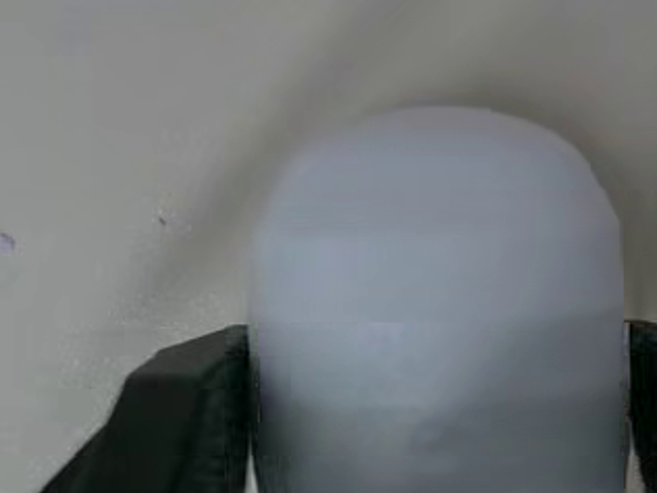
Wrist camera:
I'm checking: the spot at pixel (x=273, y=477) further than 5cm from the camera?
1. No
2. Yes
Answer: 2.
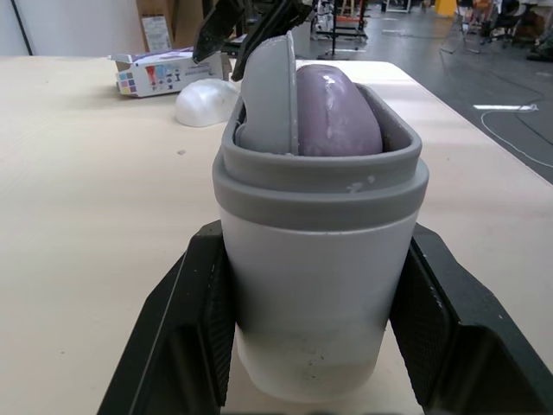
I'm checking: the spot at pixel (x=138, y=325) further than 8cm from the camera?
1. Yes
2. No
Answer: 2.
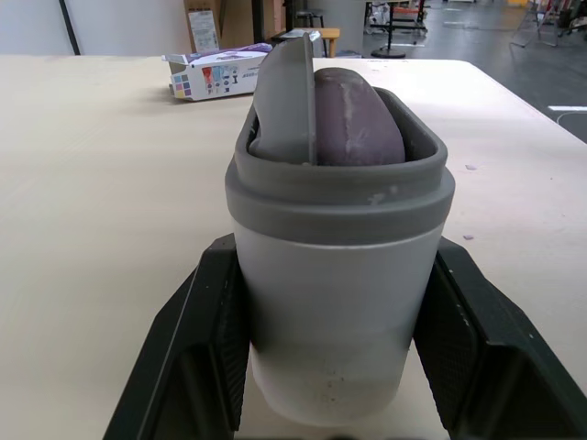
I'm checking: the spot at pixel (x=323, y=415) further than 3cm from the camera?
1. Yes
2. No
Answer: 1.
